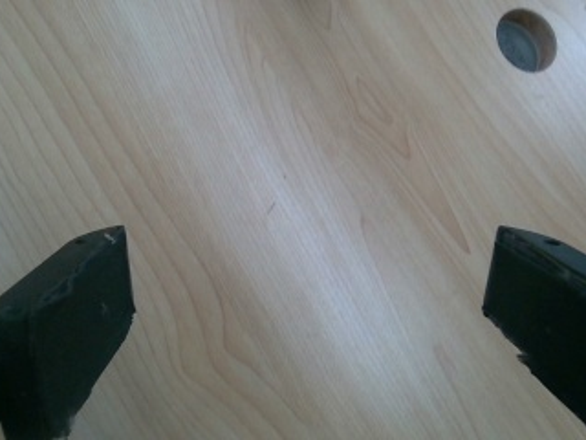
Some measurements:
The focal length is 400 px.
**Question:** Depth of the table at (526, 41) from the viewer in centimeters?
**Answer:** about 30.0 centimeters

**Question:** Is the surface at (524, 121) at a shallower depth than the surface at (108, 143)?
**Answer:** nope

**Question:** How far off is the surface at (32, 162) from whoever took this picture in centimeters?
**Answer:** about 21.2 centimeters

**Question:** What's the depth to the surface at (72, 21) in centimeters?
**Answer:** about 22.6 centimeters

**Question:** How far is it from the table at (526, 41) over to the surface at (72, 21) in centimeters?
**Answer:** about 31.0 centimeters

